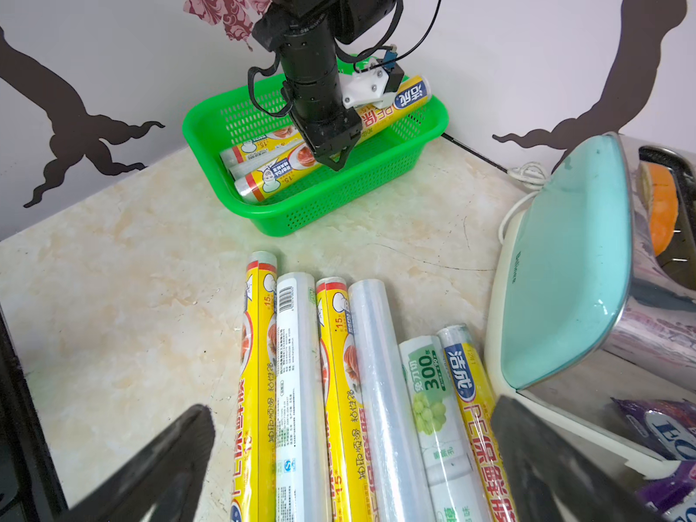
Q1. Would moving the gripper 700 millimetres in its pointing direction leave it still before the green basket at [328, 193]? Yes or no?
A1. No

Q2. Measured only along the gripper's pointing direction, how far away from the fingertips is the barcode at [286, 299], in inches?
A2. 8.7 inches

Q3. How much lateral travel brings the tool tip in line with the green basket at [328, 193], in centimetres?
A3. Left by 3.7 centimetres

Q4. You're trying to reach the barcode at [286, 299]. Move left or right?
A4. Left

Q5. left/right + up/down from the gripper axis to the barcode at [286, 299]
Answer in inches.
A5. Left by 3.2 inches, then down by 4.5 inches

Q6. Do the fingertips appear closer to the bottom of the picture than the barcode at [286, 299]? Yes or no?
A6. Yes

